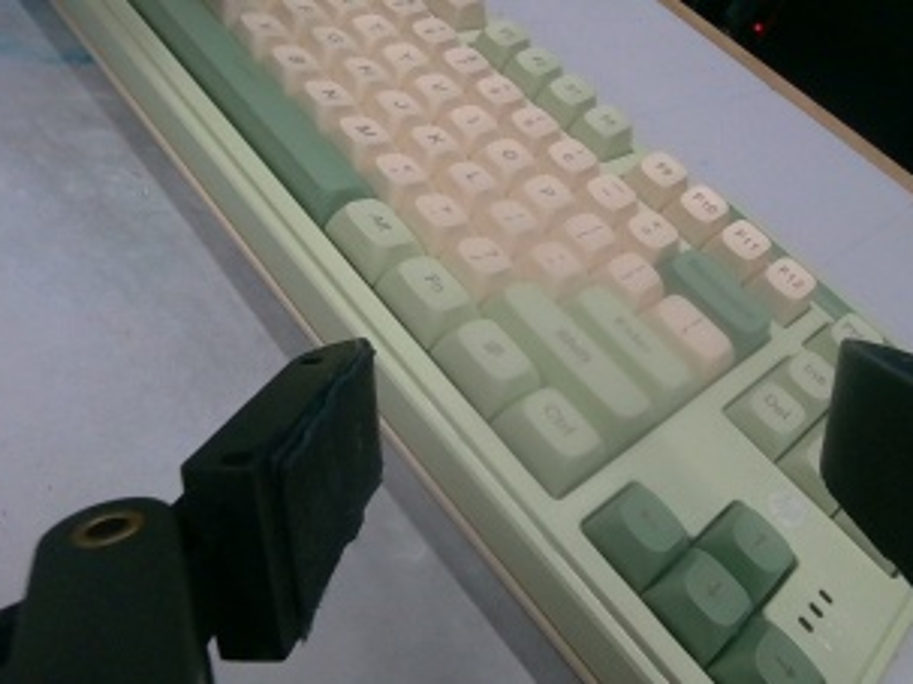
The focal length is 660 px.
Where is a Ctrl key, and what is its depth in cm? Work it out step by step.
Pixel: (543, 429)
Endpoints: (521, 401), (583, 474)
Size in pixels = sqrt((583 - 521)^2 + (474 - 401)^2) = 96 px
Physical size ≈ 2.1 cm
Depth = focal length * physical size / size in pixels = 660 * 2.1 / 96 = 14.4 cm
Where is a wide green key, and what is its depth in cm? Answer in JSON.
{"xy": [323, 182], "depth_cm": 17.2}
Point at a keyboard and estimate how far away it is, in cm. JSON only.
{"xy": [601, 326], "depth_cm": 17.3}
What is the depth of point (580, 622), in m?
0.13
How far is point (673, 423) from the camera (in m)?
0.17
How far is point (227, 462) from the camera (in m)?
0.07
